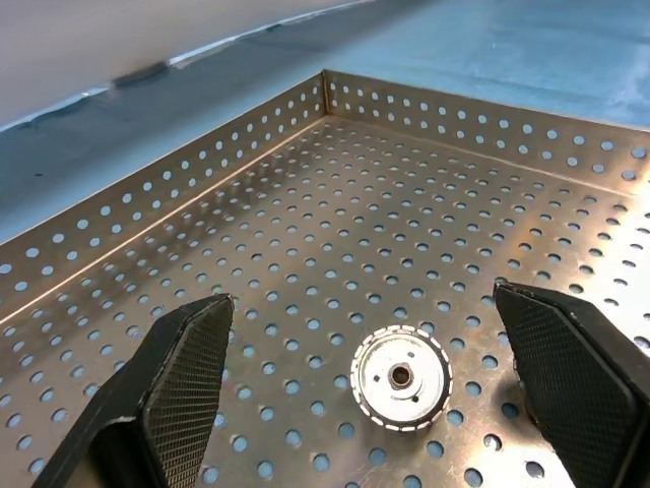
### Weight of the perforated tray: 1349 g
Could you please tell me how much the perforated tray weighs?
1349 g

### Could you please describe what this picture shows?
A round, silver-coloured metal part with a notched rim and a central hole sits in a perforated metal tray, between two black gripper fingers.

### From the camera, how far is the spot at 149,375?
about 6.6 cm

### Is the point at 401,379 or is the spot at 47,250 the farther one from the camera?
the spot at 47,250

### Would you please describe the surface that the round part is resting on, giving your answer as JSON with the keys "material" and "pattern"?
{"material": "metal", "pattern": "rows of round holes"}

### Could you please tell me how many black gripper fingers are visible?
There are two black gripper fingers.

